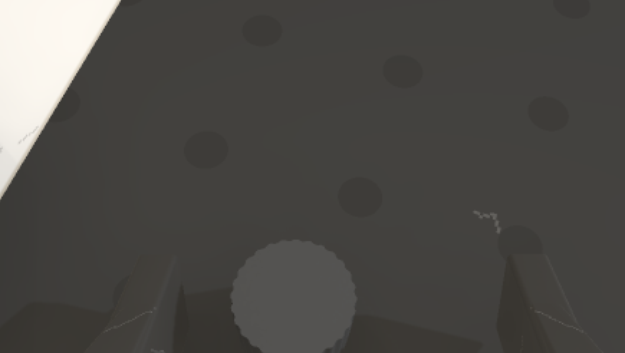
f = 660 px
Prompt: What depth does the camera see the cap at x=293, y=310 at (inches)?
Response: 4.6 inches

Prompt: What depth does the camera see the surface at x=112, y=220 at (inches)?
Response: 5.9 inches

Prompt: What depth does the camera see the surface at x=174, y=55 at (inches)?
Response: 6.7 inches

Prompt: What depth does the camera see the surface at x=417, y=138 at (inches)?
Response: 6.3 inches

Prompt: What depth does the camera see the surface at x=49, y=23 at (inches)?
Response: 6.9 inches

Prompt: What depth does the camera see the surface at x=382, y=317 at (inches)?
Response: 5.5 inches

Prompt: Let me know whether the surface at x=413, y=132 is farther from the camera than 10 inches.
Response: no

